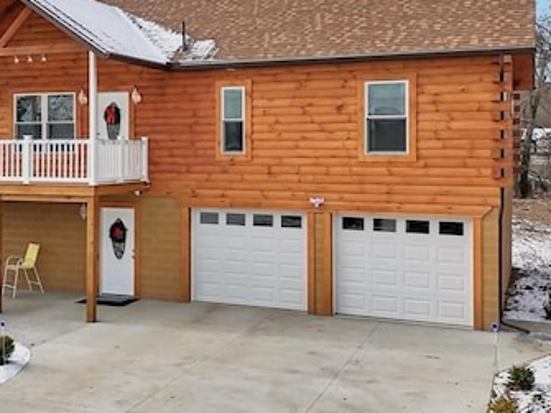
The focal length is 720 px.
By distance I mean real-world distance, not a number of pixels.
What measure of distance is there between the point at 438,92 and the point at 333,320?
4.35 metres

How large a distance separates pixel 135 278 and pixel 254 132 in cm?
394

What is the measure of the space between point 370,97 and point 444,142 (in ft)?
4.87

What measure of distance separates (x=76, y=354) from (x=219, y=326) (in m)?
2.75

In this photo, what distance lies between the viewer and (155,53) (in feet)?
44.8

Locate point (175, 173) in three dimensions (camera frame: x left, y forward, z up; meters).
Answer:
(1.98, 14.05, 0.65)

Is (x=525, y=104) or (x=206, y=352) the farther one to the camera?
(x=525, y=104)

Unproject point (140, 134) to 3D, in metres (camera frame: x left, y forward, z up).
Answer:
(2.70, 14.13, 1.44)

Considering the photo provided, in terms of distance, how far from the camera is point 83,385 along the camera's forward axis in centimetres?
905

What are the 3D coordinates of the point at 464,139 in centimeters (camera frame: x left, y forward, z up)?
(-313, 1239, 115)

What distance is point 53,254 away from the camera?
15.2 m

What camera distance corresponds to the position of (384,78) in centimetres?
1275

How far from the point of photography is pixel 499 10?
1276 centimetres

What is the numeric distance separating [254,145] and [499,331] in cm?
524

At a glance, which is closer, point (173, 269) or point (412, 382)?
point (412, 382)

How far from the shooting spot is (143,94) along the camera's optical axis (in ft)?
46.2

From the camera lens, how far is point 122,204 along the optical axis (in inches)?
573

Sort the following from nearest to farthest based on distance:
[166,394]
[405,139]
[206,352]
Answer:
1. [166,394]
2. [206,352]
3. [405,139]

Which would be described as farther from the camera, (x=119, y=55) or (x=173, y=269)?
(x=173, y=269)

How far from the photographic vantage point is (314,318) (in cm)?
1325

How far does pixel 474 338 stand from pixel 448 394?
3085 mm

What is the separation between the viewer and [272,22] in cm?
1423

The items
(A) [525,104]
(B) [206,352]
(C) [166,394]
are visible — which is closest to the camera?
(C) [166,394]
